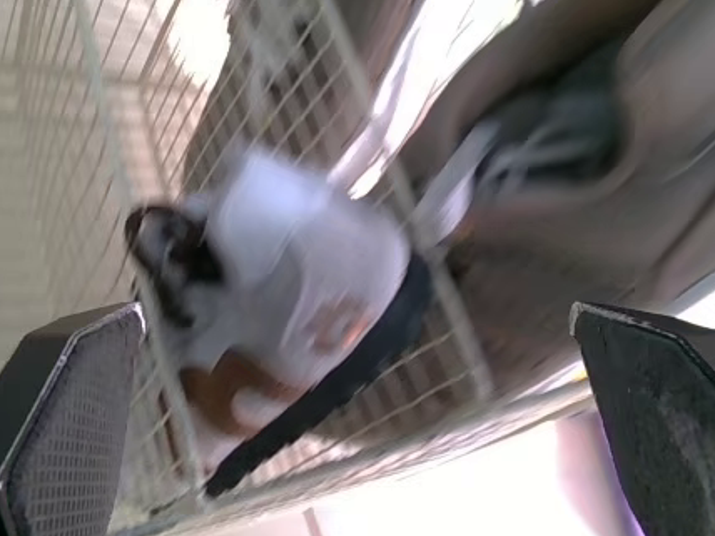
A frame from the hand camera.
Input: Judging by the image, how wide do you think the white shoe at pixel (x=293, y=291) is?
a: 4.1 centimeters
b: 7.7 centimeters
Output: b
Input: How distant is the black sole at pixel (x=398, y=329) from the white shoe at pixel (x=293, y=291)?
a: 3.4 centimeters
b: 7.0 centimeters
Output: a
